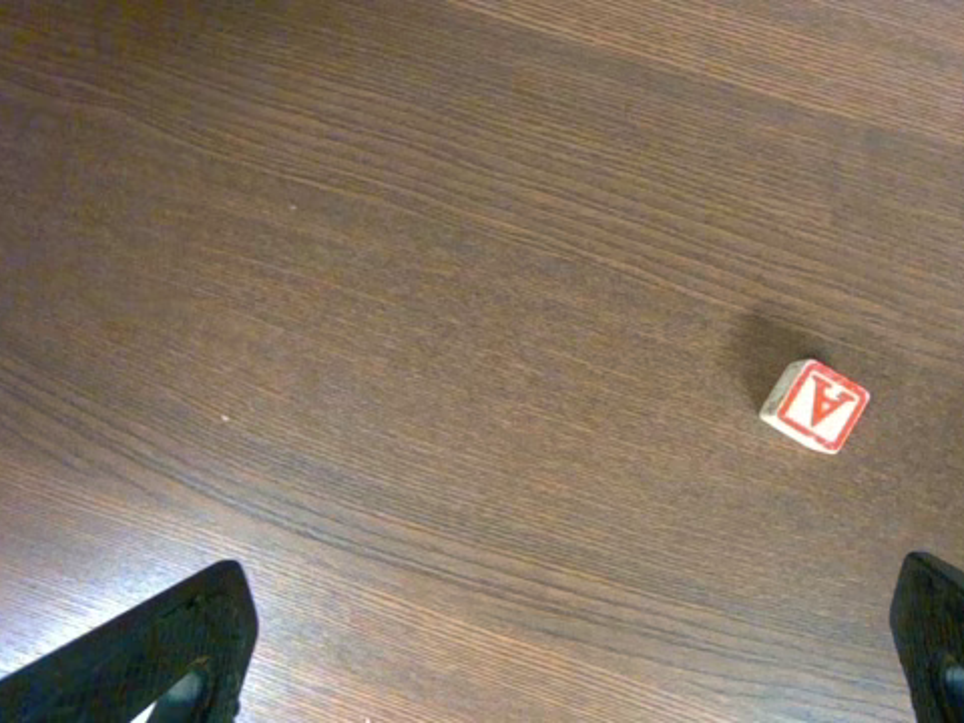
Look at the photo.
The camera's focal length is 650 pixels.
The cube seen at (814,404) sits 20.2 cm from the gripper's fingertips.
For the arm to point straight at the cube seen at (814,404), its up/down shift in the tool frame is 6.2 cm down.
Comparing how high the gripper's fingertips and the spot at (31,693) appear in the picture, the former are higher.
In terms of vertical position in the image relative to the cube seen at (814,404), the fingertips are further down.
